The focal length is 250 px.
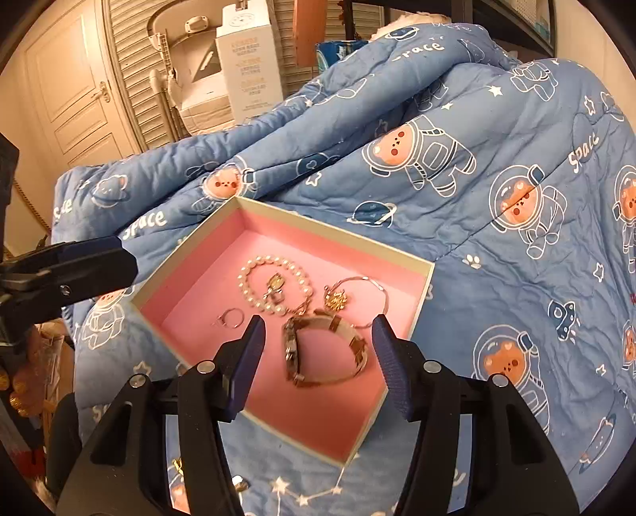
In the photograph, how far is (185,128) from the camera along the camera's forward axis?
0.964m

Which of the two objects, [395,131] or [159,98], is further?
[159,98]

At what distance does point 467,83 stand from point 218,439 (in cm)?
36.3

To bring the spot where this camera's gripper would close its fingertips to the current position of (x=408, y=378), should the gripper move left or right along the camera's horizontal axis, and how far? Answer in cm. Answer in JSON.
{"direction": "right", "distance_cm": 3.0}

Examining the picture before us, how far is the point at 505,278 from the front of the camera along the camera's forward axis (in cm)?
19.8

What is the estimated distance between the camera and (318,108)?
0.777 feet

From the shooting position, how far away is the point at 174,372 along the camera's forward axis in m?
0.166

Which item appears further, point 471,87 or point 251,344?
point 471,87

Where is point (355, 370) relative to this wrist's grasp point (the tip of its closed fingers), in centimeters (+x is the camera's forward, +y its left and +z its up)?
(2.9, -2.6, -4.4)

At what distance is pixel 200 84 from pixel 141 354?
126.6cm

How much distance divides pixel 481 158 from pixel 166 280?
1.040 ft

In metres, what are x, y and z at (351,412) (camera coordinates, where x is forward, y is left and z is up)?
(0.147, -0.024, -0.111)

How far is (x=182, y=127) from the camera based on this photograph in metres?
0.958

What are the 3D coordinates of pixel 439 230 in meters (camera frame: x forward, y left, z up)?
(0.239, -0.131, 0.028)

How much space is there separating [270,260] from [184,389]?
18.0 centimetres

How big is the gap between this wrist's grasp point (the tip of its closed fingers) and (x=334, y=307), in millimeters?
74

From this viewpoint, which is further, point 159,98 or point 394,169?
point 159,98

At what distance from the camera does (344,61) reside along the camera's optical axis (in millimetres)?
282

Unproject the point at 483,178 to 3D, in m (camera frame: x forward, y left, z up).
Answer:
(0.194, -0.165, 0.078)

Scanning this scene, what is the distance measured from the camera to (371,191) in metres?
0.253

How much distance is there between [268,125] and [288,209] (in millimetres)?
123

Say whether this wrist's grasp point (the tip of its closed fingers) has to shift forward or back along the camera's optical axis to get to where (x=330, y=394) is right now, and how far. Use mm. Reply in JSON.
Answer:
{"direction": "forward", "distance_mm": 28}

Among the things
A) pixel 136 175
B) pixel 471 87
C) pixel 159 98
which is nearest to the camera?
pixel 471 87

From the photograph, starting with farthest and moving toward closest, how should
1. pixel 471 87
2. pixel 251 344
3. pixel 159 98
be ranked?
pixel 159 98, pixel 471 87, pixel 251 344

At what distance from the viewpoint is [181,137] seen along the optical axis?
98.9 cm

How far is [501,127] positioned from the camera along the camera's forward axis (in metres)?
0.156

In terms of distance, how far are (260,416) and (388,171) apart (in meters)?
0.248
